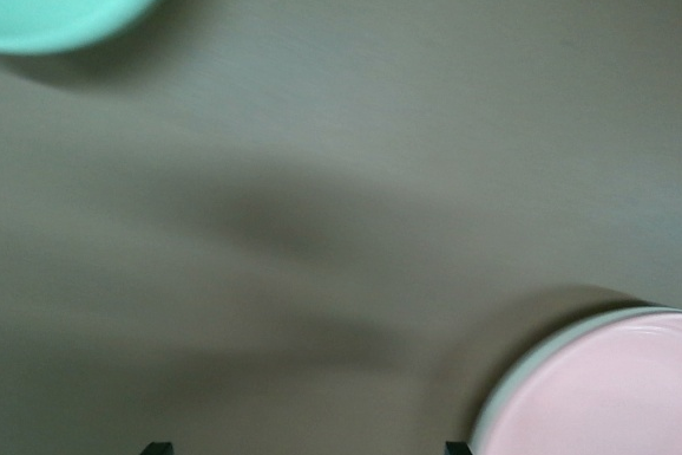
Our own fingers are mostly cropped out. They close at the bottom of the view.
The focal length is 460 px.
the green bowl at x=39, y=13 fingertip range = 20.9 cm
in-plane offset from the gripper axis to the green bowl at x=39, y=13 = left 11.5 cm / up 17.0 cm
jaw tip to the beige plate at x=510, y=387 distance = 16.9 cm
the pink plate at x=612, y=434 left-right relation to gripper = right
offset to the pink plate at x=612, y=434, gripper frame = right 20.5 cm / down 6.1 cm / forward 15.3 cm
